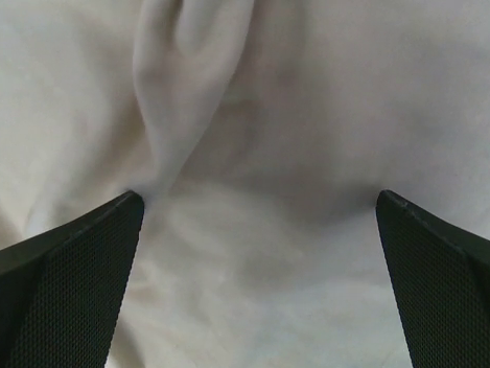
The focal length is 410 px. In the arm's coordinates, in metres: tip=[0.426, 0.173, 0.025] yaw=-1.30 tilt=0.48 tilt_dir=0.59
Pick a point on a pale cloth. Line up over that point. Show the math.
Pale cloth: at (326, 48)
Going straight down, the gripper lands at: (263, 186)
Error right in the image ≈ 0.021 m
Error up in the image ≈ 0.053 m
Image right, in the arm's axes = (cos(yaw), sin(yaw)) = (cos(-1.30), sin(-1.30)) = (0.267, -0.964)
Image up, in the arm's axes = (-sin(yaw), cos(yaw)) = (0.964, 0.267)
Move = error right * image right + error up * image up = 0.021 * (0.267, -0.964) + 0.053 * (0.964, 0.267) = (0.057, -0.006) m
New position = tip + move = (0.426, 0.173) + (0.057, -0.006) = (0.483, 0.167) m
Distance to move = sqrt(0.057^2 + (-0.006)^2) = 0.057 m
Lined up already (within 0.02 m)? 0.057 >= 0.02, so no
